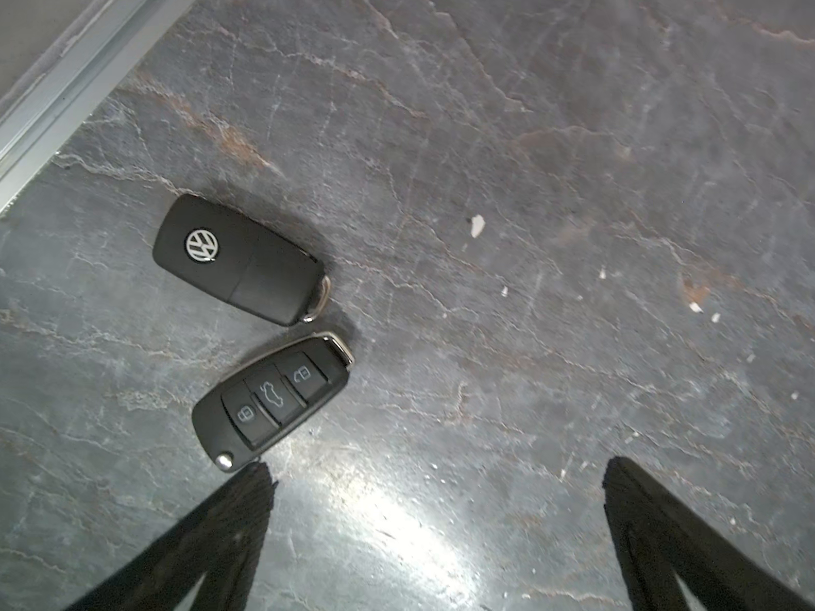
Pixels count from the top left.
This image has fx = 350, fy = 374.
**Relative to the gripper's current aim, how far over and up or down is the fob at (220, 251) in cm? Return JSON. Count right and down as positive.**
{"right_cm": -9.0, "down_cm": -3.6}

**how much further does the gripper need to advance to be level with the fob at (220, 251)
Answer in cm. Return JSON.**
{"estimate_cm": 7.1}

